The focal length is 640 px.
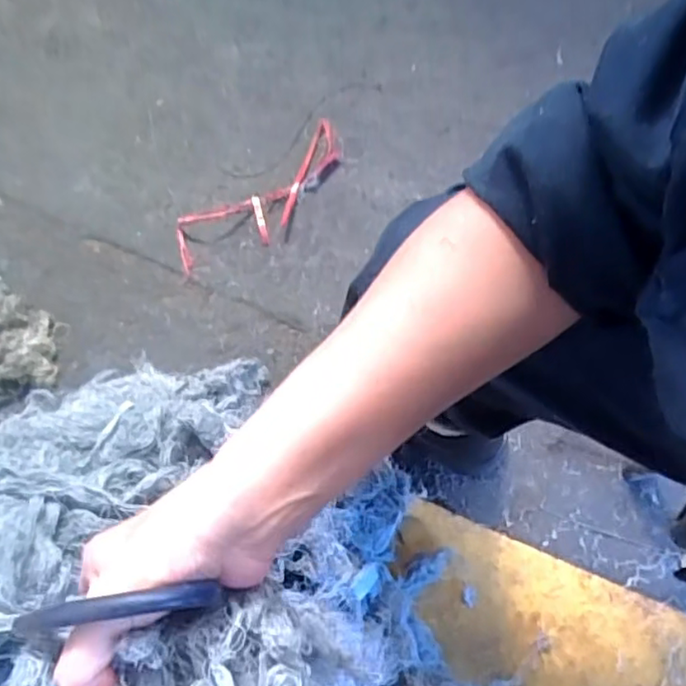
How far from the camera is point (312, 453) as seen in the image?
0.963ft

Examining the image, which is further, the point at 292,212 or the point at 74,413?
the point at 292,212

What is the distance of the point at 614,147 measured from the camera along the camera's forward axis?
0.829 ft

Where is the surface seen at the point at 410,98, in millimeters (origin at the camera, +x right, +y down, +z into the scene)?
(112, -408, 1075)

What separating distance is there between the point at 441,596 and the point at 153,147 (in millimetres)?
827

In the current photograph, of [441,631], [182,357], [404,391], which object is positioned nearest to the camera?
[404,391]

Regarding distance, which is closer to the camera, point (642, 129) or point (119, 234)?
point (642, 129)

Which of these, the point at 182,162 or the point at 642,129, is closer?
the point at 642,129

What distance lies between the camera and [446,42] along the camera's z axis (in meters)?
1.15

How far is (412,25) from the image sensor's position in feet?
3.89

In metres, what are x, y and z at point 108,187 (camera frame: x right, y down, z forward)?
(-0.379, -0.250, 1.021)

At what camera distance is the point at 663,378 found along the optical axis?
0.920 ft

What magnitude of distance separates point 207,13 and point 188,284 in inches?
24.99

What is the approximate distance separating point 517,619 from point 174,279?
63.9 cm

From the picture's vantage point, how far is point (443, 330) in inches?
11.82

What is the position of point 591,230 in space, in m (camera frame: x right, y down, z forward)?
(0.107, -0.049, 0.279)

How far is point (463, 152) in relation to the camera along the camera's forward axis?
1.00m

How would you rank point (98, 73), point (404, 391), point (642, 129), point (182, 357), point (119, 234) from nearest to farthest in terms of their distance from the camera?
1. point (642, 129)
2. point (404, 391)
3. point (182, 357)
4. point (119, 234)
5. point (98, 73)

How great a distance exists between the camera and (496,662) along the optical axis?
2.318 feet

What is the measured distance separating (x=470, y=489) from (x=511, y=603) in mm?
136

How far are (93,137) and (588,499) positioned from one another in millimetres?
961

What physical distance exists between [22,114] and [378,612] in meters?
1.02

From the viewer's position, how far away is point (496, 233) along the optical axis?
11.79 inches
